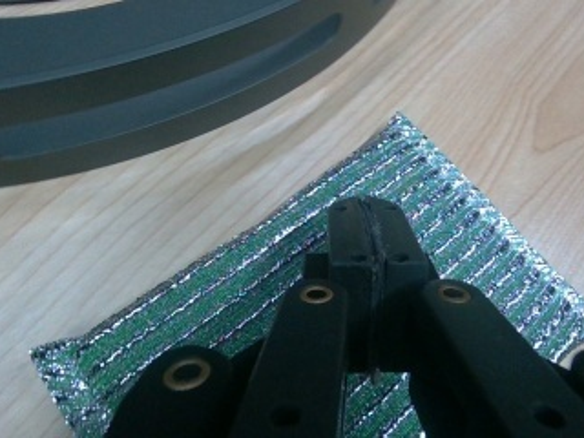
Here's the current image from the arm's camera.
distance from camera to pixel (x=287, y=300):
7.3 centimeters
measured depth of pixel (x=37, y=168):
12.3 centimeters
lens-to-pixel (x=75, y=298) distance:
11.7 centimeters
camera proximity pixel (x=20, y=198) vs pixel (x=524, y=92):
pixel (x=20, y=198)
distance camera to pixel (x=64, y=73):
9.5 centimeters
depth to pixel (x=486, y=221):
13.4 centimeters
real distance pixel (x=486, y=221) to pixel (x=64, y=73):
13.1 centimeters
